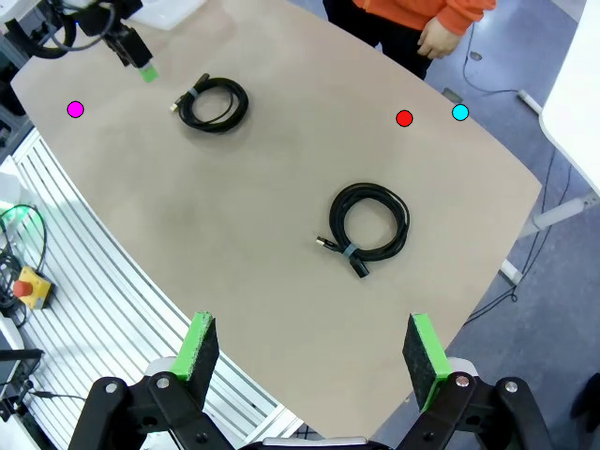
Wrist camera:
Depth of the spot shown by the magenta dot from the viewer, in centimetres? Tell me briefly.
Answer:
I'd say 59.5 cm.
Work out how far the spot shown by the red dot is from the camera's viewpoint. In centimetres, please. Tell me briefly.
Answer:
Approximately 57.2 cm.
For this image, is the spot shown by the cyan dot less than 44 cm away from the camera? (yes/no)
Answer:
No
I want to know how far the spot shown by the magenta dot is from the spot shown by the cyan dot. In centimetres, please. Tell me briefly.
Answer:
Around 79.7 cm.
